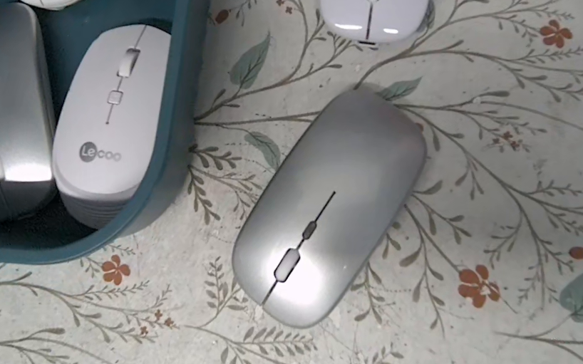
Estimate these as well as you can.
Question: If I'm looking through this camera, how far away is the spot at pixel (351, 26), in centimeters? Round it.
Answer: 24 cm

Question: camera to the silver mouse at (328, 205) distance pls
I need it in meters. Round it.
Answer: 0.22 m

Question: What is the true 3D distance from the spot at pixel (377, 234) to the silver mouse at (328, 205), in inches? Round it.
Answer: 1 in

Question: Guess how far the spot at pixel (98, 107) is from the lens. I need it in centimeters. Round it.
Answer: 23 cm

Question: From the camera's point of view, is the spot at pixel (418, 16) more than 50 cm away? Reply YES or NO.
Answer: NO

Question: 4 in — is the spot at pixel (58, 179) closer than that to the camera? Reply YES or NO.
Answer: NO

